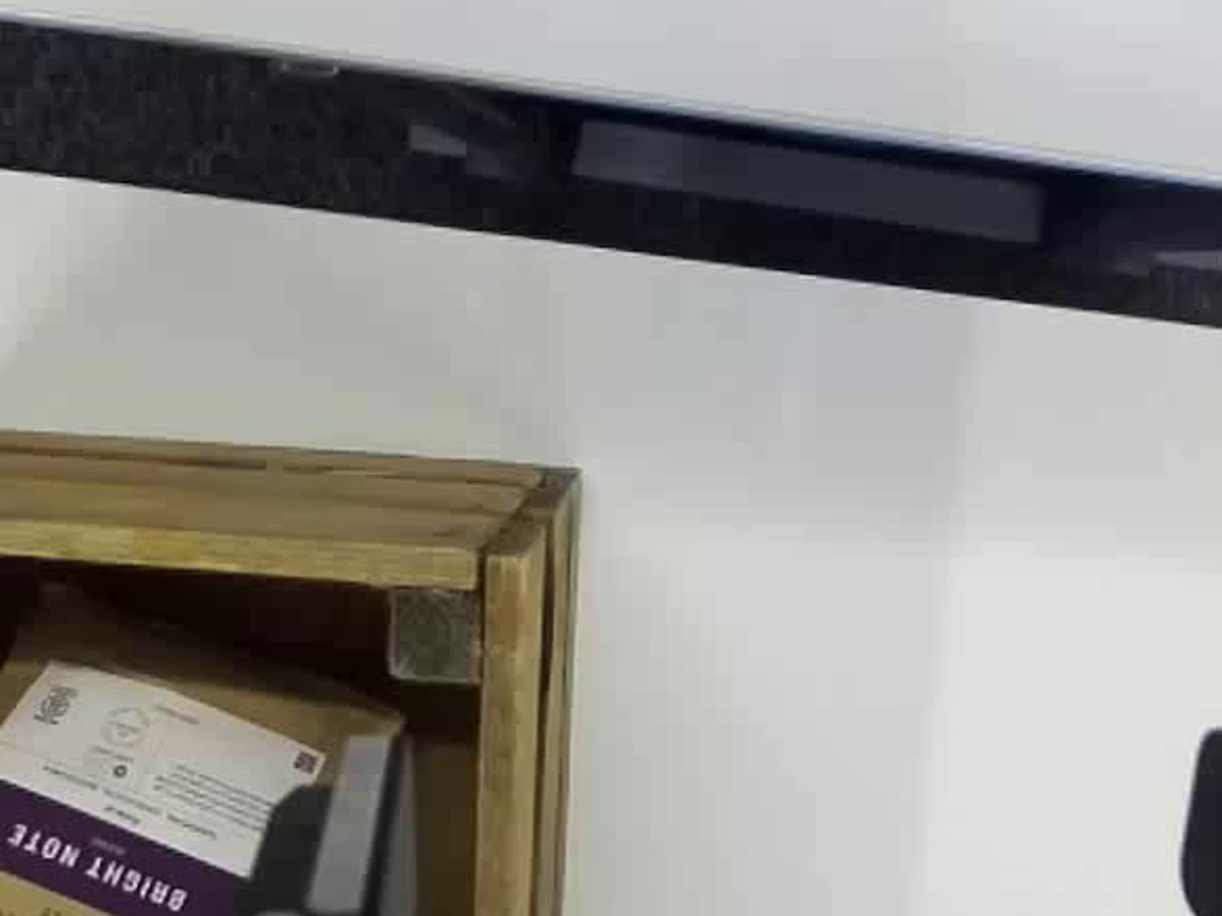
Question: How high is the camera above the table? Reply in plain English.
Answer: The lens's height over the table is 45.7 cm.

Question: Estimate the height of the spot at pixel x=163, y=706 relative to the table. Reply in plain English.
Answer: Relative to the table, the height of the spot at pixel x=163, y=706 is 5.5 cm.

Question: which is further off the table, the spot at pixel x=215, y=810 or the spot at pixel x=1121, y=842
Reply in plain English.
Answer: The one that's higher is the spot at pixel x=215, y=810.

